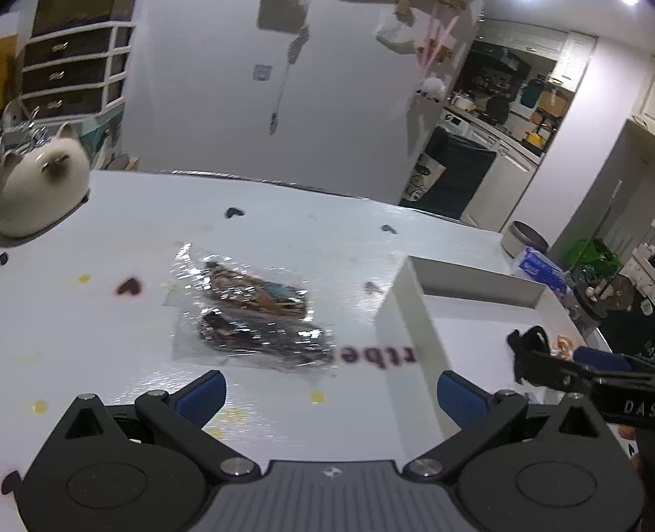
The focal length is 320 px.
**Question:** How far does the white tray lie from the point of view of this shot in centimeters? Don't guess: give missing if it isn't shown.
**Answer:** approximately 36.1 cm

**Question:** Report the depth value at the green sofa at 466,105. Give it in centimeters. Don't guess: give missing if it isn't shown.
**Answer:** missing

